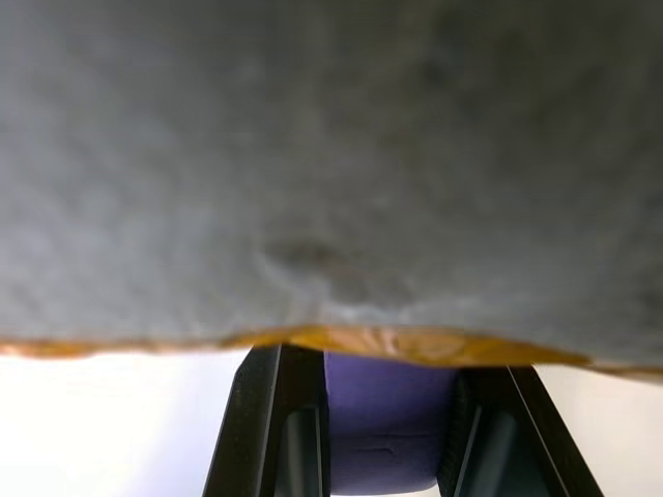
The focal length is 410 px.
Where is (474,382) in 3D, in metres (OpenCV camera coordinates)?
(0.023, 0.021, 0.066)

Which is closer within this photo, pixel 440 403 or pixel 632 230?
pixel 632 230

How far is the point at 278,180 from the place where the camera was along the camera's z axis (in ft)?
0.16

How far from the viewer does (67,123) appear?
0.04m

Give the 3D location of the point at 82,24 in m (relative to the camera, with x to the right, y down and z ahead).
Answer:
(-0.026, -0.023, 0.041)

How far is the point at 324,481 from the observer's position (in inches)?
2.62

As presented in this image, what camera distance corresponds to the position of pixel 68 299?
0.05m

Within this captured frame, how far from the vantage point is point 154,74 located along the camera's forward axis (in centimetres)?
4.4

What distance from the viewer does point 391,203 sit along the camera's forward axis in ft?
0.16

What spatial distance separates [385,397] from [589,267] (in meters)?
0.04

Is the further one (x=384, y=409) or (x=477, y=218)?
(x=384, y=409)

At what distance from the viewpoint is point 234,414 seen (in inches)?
2.43

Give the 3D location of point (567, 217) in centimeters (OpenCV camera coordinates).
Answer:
(2.8, -0.4, 4.8)

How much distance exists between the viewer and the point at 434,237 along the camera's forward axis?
0.167 feet

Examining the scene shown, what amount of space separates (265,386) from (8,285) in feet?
0.12

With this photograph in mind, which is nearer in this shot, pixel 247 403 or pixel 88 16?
pixel 88 16

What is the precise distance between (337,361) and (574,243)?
0.125ft

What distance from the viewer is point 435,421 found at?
7.1cm

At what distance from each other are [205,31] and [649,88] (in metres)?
0.05

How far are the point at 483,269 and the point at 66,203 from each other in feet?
0.17

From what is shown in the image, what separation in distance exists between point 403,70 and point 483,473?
0.06 meters
